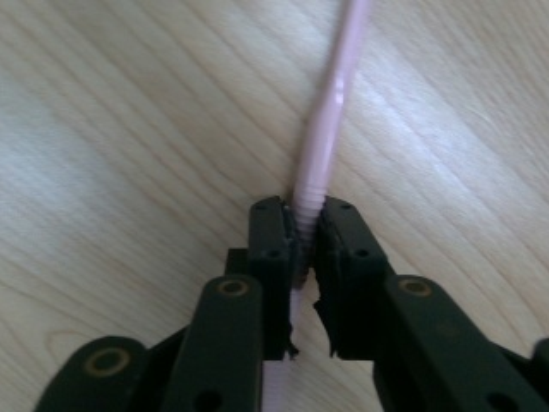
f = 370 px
(1) does the thin pink stick at column 328, row 103 sit further than 7 cm away from the lens
Solution: Yep
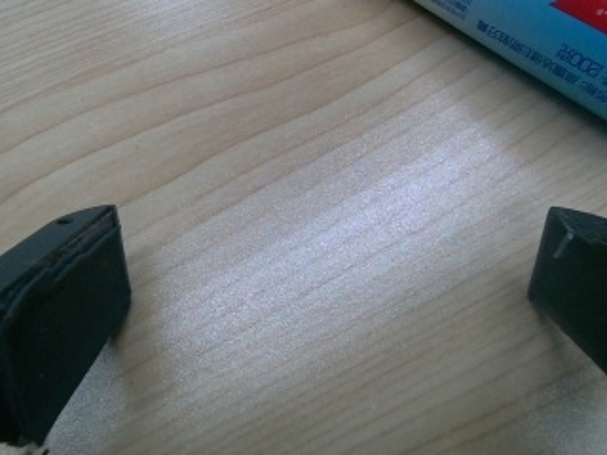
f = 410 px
(2) does the toothpaste tube at column 585, row 57 sit further than 6 cm away from the lens
Solution: Yep
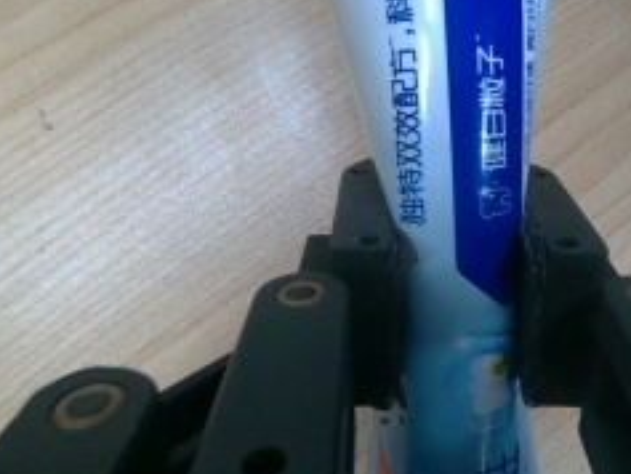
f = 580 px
(3) does the tube at column 461, row 137 sit further than 4 cm away from the lens
Solution: Yep
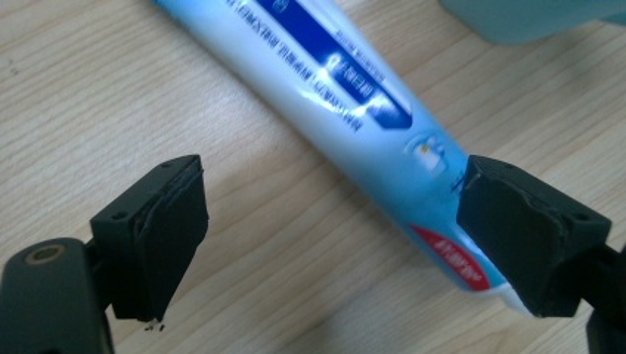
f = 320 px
(4) does the tube at column 347, row 96 sit further than 6 cm away from the lens
Solution: Yep
